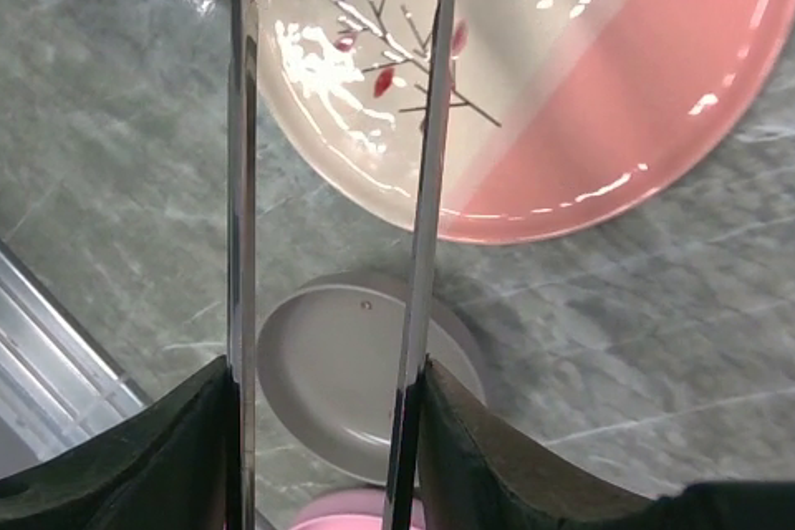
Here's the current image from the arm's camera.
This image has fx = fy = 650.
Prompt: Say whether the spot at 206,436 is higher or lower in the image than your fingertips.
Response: lower

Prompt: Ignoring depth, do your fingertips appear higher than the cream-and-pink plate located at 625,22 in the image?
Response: no

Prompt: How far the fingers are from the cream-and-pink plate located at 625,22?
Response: 0.185 m

